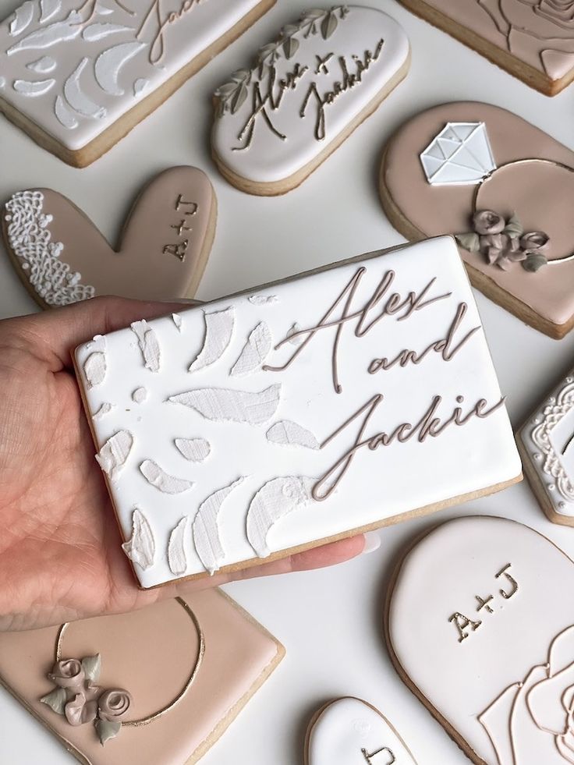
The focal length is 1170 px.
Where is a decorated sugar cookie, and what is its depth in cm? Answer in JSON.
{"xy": [297, 412], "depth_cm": 29.0}
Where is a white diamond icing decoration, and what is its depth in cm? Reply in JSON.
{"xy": [458, 155], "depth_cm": 35.6}
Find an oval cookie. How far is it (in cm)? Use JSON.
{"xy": [305, 96], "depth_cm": 36.0}
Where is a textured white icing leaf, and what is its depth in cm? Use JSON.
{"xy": [232, 404], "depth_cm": 29.1}
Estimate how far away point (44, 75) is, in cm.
36.8
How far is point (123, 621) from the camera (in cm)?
32.8
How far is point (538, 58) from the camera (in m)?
0.37
